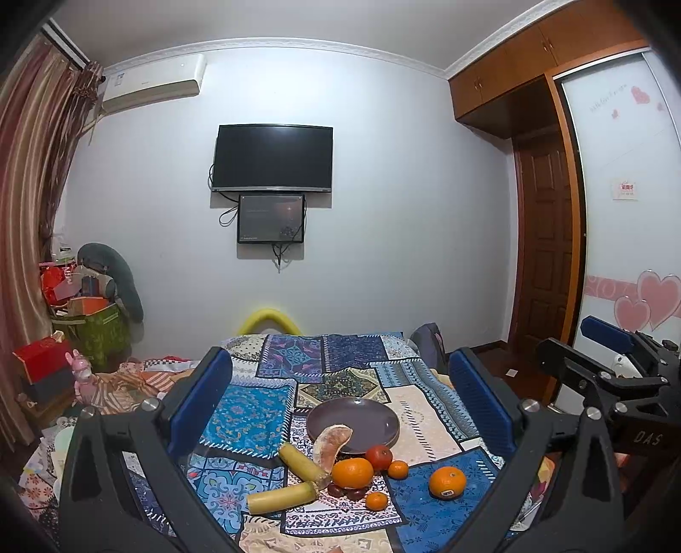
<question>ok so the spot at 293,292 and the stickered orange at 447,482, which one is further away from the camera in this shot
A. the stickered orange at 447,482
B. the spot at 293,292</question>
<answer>B</answer>
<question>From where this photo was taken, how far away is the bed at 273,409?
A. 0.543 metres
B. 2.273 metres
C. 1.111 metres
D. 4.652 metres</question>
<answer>A</answer>
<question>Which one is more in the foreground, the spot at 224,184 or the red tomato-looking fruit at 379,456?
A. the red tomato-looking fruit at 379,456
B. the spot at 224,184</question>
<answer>A</answer>
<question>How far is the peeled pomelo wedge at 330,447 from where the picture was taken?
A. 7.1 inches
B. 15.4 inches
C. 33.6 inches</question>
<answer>B</answer>
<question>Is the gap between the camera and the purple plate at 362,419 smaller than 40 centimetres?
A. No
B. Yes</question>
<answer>A</answer>
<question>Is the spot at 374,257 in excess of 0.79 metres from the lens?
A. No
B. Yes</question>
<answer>B</answer>
